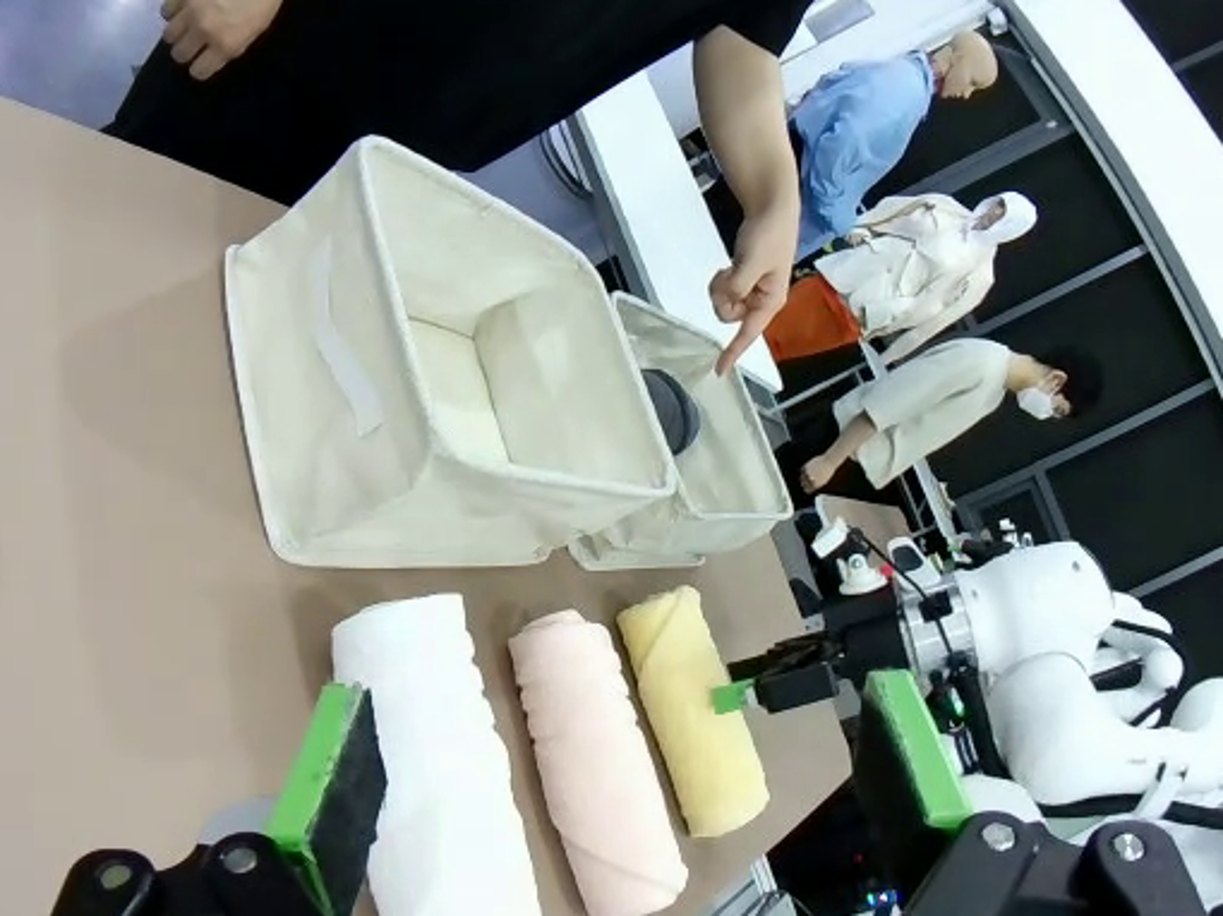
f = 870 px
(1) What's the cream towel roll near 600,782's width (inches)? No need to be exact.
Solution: 3 inches.
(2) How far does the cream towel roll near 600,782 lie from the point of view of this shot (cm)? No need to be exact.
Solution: 54 centimeters.
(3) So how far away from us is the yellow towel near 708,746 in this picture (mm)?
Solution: 688 millimeters.
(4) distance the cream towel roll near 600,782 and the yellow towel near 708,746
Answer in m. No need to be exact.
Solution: 0.17 meters.
